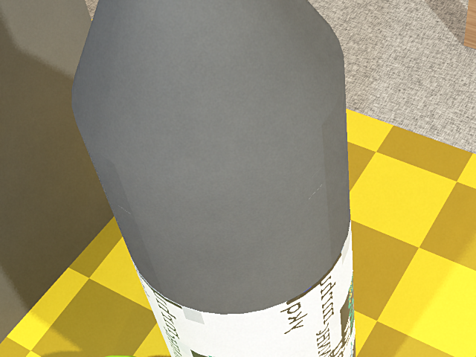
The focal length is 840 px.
<question>depth from camera for the spot at pixel (232, 356)</question>
<answer>32.8 centimetres</answer>
<question>Find the distance between the spot at pixel (74, 38) and the camera.</question>
<answer>43.9 centimetres</answer>
<question>Check the photo: how much farther is the spot at pixel (11, 279) than the spot at pixel (340, 55)?</question>
<answer>20.9 centimetres</answer>
<question>If I drew a straight line from the spot at pixel (74, 38) to the spot at pixel (340, 55), how long would it be?</question>
<answer>21.3 centimetres</answer>
<question>Which one's nearer, the spot at pixel (108, 70) or the spot at pixel (27, 230)?</question>
<answer>the spot at pixel (108, 70)</answer>
<question>The spot at pixel (236, 346) — depth?</question>
<answer>32.1 centimetres</answer>
